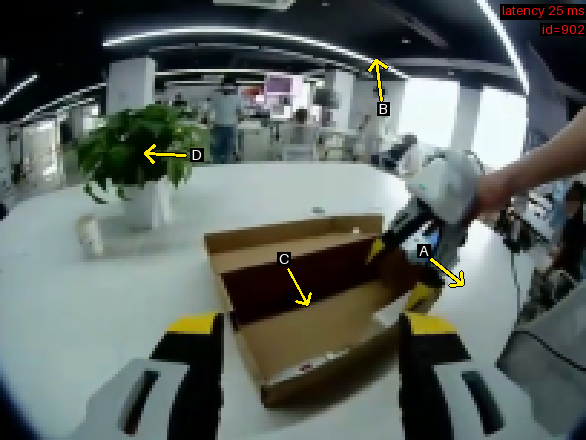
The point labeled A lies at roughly 377mm from the camera.
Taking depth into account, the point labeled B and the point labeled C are 5877mm apart.
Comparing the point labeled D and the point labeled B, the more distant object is the point labeled B.
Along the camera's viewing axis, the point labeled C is 334mm out.
